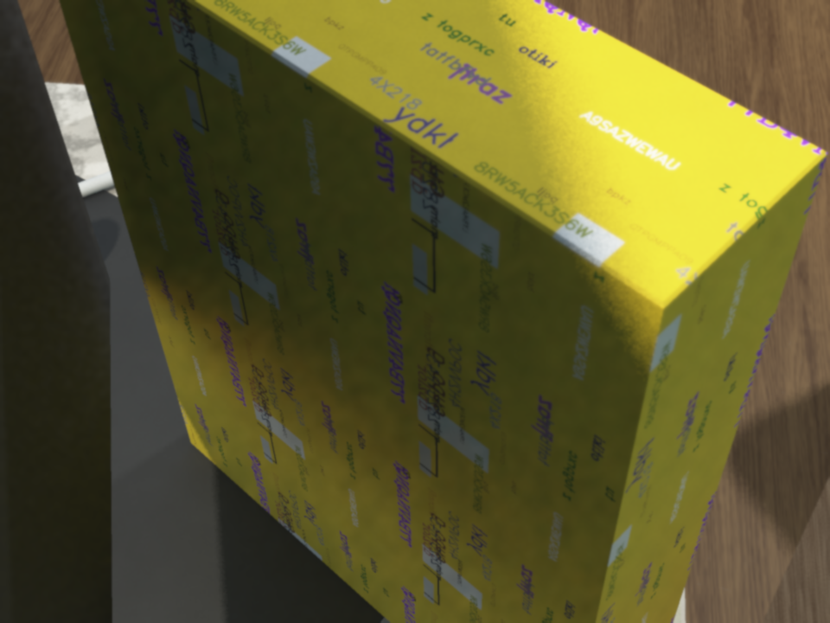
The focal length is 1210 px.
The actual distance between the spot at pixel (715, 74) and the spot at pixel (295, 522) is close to 148.0 cm.
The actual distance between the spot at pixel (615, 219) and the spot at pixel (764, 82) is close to 165.7 cm.
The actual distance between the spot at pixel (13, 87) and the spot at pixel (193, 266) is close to 9.1 cm.
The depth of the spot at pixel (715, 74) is 181.3 cm.
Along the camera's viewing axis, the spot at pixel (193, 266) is 40.1 cm out.
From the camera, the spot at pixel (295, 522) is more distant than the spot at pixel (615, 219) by 24.4 cm.
